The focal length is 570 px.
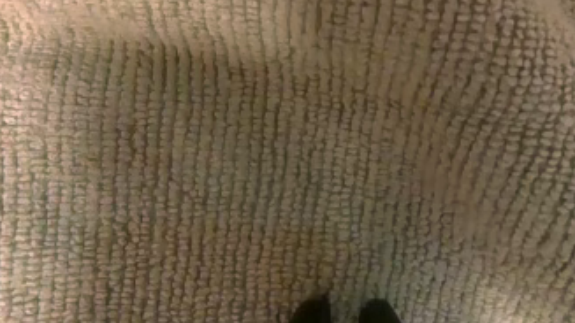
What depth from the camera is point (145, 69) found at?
0.087 m

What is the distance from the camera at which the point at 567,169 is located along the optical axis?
0.281ft

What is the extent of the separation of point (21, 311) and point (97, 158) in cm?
2.7

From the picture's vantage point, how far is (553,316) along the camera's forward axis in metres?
0.093

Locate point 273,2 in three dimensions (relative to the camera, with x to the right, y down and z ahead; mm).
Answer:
(-2, -23, 82)

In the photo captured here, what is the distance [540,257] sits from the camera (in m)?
0.090

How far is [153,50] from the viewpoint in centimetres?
8.6

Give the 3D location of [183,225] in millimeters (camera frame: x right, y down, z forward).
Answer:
(-16, 10, 92)

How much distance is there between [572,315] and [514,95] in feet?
0.128

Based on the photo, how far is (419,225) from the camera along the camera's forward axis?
0.092 m

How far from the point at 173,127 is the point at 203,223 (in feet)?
0.052

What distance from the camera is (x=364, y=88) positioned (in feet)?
0.284

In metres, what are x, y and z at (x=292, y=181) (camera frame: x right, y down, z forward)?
(0.001, 0.003, 0.091)

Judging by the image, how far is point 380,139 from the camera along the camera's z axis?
0.089 m

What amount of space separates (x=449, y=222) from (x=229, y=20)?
4.7 cm

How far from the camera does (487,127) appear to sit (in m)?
0.085

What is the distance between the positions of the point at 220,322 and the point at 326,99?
0.040 meters

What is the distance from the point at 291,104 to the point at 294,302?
0.033 meters
